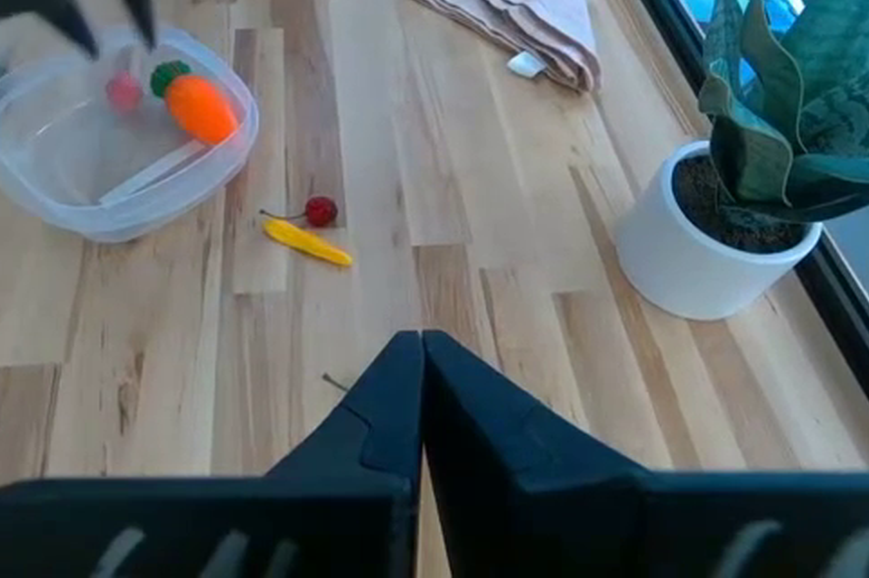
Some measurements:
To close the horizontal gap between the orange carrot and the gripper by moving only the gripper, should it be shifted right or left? left
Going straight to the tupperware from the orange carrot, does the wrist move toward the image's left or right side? left
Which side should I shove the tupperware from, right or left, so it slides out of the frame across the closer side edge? right
